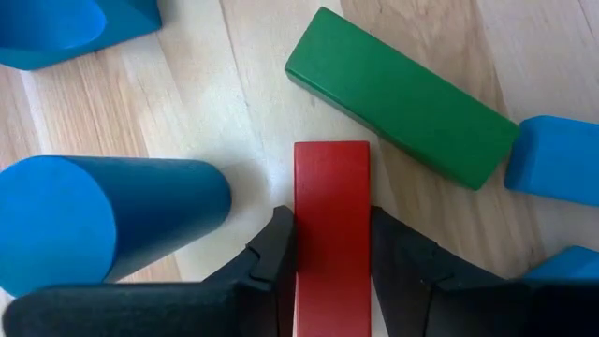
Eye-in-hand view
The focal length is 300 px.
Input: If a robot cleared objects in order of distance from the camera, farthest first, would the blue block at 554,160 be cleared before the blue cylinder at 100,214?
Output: yes
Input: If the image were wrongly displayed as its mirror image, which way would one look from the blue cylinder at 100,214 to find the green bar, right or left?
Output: left
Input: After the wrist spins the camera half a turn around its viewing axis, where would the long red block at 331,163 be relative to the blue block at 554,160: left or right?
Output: right
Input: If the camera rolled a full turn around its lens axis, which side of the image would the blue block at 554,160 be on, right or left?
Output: right
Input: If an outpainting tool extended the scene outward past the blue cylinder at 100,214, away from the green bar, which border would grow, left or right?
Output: left
